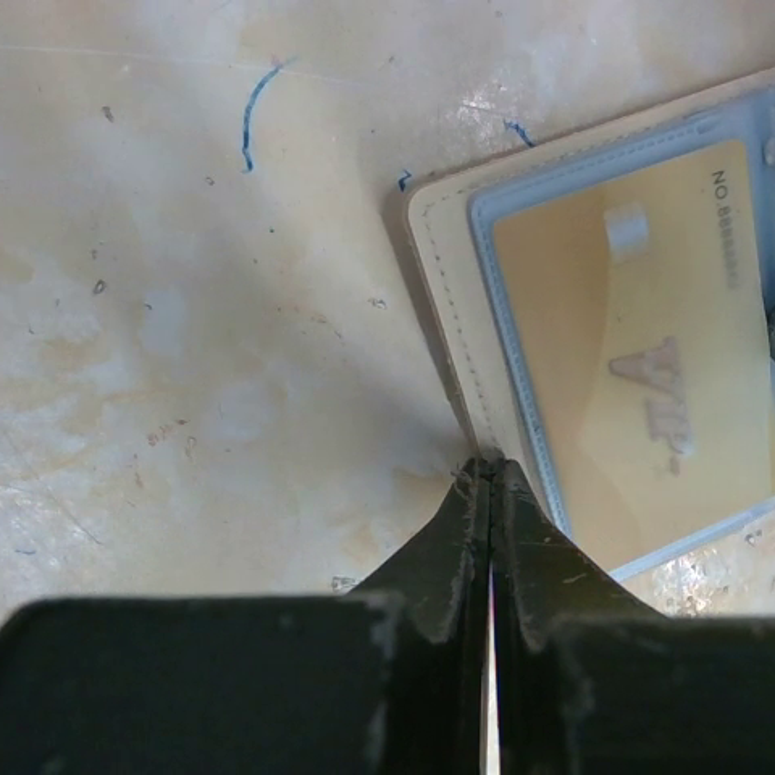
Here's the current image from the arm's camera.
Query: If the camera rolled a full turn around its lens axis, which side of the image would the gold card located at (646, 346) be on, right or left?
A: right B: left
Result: A
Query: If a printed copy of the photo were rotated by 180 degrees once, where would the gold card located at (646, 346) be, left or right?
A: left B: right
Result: A
